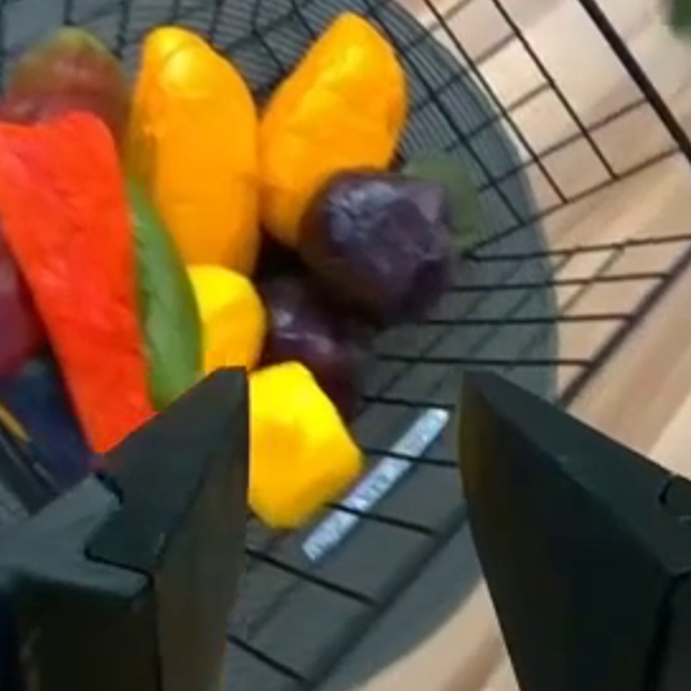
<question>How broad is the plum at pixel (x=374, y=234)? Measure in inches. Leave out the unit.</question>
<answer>2.3</answer>
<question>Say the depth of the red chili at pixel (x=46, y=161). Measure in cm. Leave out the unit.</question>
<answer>20.8</answer>
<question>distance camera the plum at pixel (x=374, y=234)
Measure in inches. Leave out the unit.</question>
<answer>11.9</answer>
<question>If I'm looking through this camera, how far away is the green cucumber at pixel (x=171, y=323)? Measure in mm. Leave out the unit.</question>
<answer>235</answer>
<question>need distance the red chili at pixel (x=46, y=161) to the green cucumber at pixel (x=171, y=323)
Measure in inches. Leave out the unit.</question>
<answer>2.3</answer>
